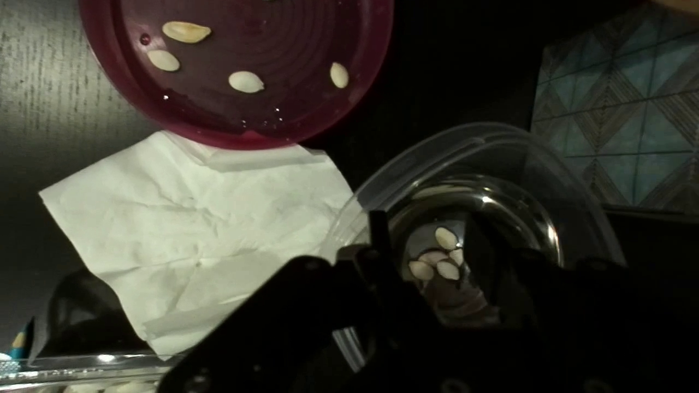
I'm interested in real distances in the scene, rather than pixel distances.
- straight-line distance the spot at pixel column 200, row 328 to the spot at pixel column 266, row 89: 15.8 cm
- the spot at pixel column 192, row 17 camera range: 25.5 cm
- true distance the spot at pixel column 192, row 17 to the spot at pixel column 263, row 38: 4.5 cm
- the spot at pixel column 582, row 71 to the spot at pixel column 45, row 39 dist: 33.8 cm
